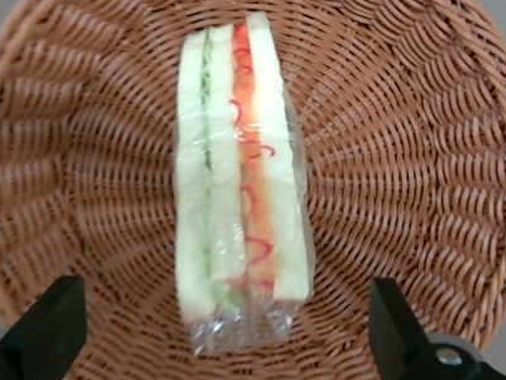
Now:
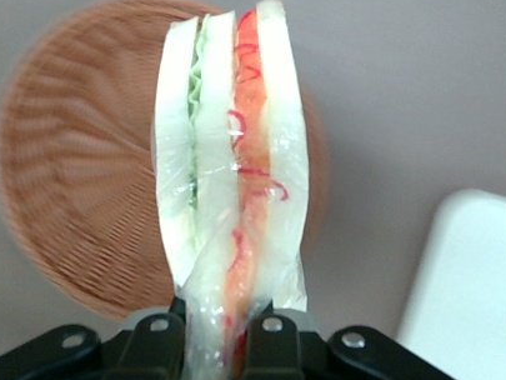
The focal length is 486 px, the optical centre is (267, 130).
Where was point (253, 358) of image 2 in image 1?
on the gripper
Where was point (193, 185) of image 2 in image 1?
moved
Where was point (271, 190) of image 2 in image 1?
moved
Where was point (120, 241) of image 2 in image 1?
[151, 303]
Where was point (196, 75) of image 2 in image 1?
moved
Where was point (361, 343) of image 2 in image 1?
on the gripper
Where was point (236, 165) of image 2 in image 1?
moved
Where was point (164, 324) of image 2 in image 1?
on the gripper
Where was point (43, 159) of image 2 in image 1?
[48, 152]
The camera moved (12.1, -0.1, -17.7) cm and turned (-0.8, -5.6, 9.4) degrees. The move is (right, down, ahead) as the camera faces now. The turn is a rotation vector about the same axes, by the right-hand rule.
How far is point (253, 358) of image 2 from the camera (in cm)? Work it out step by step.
Same point in image 1: it moves with the camera, so can't triangulate
Depth by eye: about 10.2 cm
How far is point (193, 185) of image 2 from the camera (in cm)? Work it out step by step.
Same point in image 1: it moved, so can't triangulate
Depth by eye: about 14.4 cm
